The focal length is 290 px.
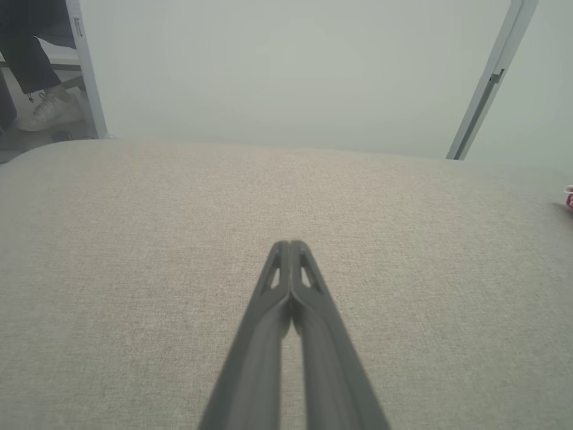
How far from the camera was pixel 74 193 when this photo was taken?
333 millimetres

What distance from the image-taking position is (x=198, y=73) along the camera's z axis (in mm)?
706

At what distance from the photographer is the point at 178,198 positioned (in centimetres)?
33.4

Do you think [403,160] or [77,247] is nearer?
[77,247]

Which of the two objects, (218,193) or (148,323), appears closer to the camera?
(148,323)

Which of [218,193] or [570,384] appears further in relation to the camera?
[218,193]

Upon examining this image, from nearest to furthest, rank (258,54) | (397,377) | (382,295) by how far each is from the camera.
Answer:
(397,377) → (382,295) → (258,54)

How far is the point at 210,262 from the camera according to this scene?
0.852 ft

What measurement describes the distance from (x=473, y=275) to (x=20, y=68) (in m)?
1.926

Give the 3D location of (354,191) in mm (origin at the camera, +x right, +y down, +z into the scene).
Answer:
(90, -30, 383)

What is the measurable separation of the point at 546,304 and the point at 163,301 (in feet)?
1.107

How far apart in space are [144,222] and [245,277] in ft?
0.411

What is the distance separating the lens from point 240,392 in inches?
2.17

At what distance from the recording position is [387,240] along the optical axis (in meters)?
0.303

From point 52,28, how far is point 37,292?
175.9cm

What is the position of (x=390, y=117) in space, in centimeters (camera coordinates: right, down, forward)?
(28.2, -26.3, 79.1)

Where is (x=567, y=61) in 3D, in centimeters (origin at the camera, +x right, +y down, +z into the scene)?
(74.4, -40.9, 73.2)

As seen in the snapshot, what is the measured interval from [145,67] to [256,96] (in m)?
0.261

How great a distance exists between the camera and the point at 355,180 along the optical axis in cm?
40.9

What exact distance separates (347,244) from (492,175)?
36.0 centimetres

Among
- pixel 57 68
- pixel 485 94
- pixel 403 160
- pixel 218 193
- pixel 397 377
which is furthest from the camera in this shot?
pixel 57 68

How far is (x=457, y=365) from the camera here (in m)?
0.204

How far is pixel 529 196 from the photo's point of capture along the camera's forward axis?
0.425 m
